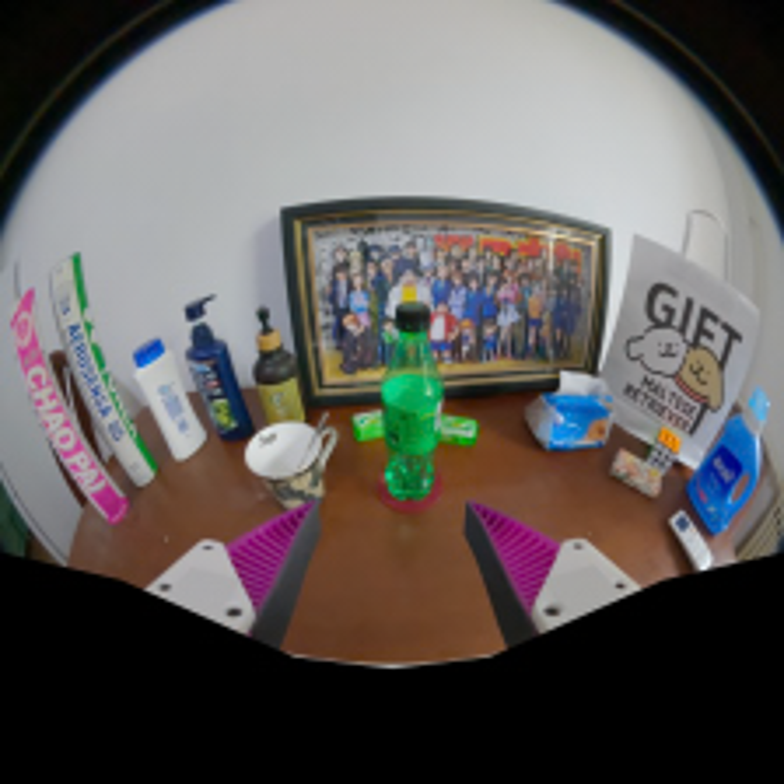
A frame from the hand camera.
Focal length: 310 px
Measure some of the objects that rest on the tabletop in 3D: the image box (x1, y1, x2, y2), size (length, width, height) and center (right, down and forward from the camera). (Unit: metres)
- white patterned mug: [245, 420, 340, 511], [0.164, 0.100, 0.095], [-0.108, 0.084, 0.395] m

